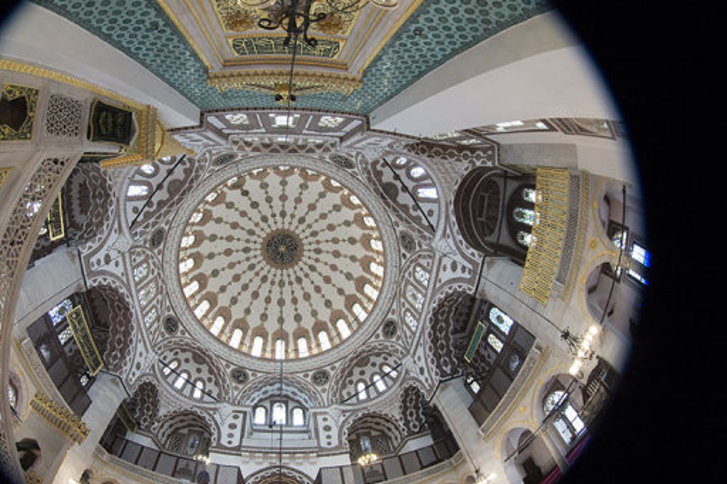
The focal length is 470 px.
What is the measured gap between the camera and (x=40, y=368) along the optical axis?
826cm

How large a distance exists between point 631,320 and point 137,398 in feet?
36.8

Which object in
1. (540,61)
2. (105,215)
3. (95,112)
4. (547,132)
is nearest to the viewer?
(540,61)

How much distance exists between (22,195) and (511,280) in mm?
9269

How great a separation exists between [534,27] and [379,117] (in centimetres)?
267

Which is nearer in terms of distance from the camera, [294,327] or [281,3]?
[281,3]

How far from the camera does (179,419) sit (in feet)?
42.1

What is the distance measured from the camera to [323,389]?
14.3 metres

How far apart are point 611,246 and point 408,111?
15.3 feet

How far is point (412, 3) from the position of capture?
14.9 feet

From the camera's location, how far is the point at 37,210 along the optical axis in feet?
15.1

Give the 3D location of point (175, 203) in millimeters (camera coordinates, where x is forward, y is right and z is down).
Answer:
(12390, -5196, -1074)

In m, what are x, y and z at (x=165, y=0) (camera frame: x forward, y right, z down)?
(4.17, -1.84, -2.26)

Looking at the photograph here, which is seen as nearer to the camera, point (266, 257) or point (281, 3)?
point (281, 3)

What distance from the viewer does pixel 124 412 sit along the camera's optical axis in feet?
37.1

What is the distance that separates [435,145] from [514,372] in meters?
5.12

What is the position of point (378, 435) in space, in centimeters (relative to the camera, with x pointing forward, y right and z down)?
(1385, 42, 564)

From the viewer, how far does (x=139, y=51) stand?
4.51m

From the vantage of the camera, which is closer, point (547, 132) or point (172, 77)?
point (172, 77)

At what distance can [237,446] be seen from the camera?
1308 cm

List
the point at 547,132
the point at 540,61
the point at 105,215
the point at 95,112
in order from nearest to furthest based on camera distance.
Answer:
the point at 540,61
the point at 95,112
the point at 547,132
the point at 105,215

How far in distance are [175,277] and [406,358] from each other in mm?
7160

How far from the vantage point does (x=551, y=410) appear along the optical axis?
31.4 ft
